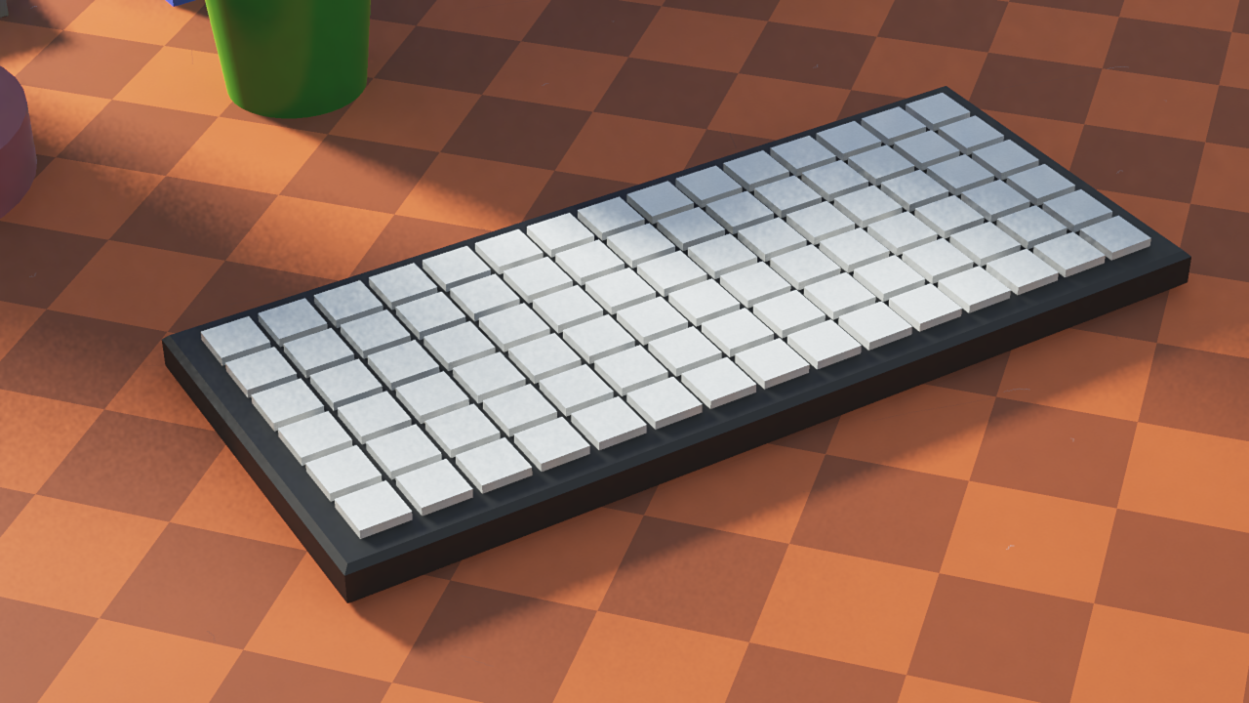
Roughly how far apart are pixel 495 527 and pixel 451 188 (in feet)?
0.642

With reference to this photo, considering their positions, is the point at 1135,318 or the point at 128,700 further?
the point at 1135,318

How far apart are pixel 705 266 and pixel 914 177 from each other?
3.46 inches

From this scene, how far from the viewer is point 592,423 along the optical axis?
70.9 centimetres

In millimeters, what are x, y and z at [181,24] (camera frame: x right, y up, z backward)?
(-171, 126, -946)

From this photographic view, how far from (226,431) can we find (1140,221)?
0.304 metres

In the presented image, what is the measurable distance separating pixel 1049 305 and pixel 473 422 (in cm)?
18.8

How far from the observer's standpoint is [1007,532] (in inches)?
27.34

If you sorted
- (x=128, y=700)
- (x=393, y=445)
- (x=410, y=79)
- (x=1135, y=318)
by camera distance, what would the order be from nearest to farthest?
1. (x=128, y=700)
2. (x=393, y=445)
3. (x=1135, y=318)
4. (x=410, y=79)

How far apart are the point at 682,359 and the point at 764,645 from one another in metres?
0.111

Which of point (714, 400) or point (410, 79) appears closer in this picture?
point (714, 400)

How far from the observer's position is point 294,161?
0.862 m

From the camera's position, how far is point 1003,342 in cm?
76.0

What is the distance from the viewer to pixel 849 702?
0.639 metres

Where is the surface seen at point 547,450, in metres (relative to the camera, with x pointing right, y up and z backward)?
(-0.022, -0.028, -0.699)

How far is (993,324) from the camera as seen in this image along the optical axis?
0.755m

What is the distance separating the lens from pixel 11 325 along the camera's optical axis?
78.1 cm

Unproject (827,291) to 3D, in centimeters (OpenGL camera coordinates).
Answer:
(6.3, 1.9, -76.4)

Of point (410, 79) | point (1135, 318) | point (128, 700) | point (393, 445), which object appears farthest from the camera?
point (410, 79)

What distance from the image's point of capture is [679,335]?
2.444 ft

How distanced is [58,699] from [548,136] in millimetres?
313

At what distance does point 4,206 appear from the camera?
0.833 m
